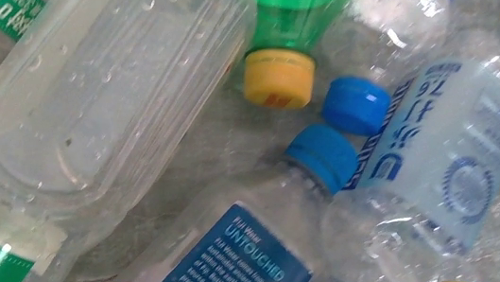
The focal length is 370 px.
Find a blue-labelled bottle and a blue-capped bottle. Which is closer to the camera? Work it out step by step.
Blue-labelled bottle: pixel (398, 234), depth ≈ 15.0 cm
Blue-capped bottle: pixel (394, 22), depth ≈ 17.0 cm
Compare the depths: 15.0 < 17.0
Answer: blue-labelled bottle
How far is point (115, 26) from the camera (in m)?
0.115
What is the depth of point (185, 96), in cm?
12.3
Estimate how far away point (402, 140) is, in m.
0.163
